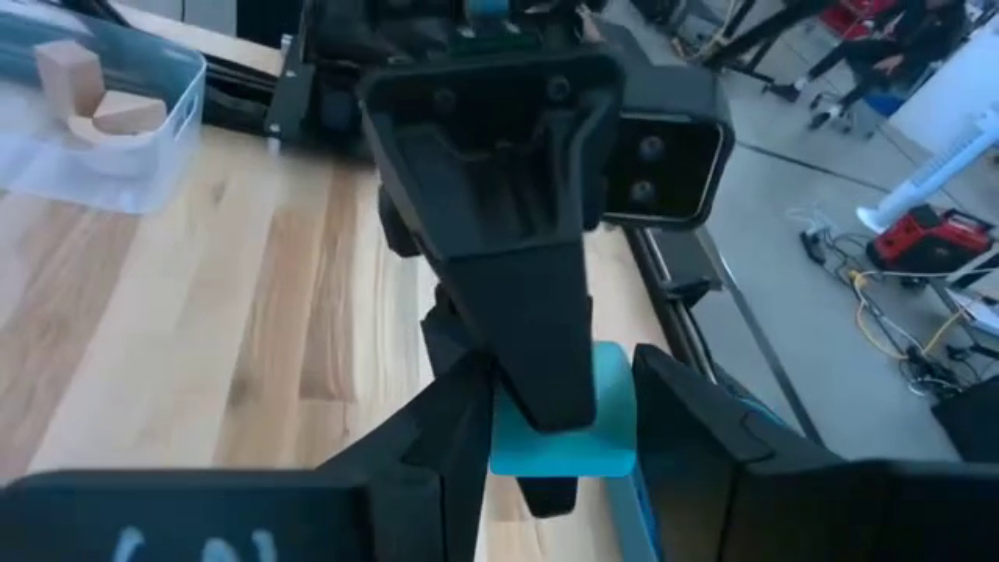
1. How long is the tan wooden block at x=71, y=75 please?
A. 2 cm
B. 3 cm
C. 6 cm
C
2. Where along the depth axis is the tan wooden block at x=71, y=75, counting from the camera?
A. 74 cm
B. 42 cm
B
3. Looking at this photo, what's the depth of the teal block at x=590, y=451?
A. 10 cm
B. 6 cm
A
